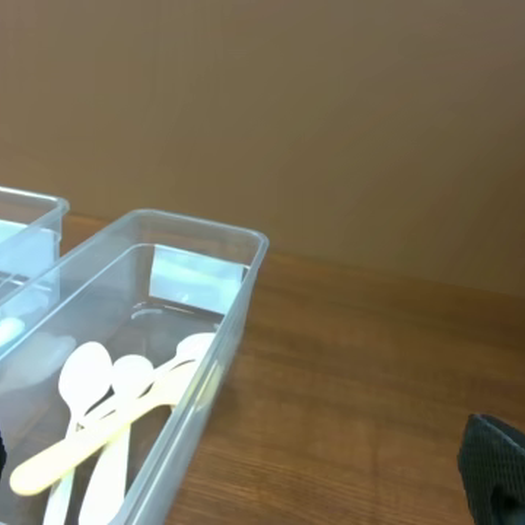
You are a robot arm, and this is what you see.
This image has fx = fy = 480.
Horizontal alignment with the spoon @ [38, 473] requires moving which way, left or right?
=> Left
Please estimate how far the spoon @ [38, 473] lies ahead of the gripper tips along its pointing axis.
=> Approx. 120mm
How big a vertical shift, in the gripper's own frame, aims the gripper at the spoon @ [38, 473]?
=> Down by 150mm
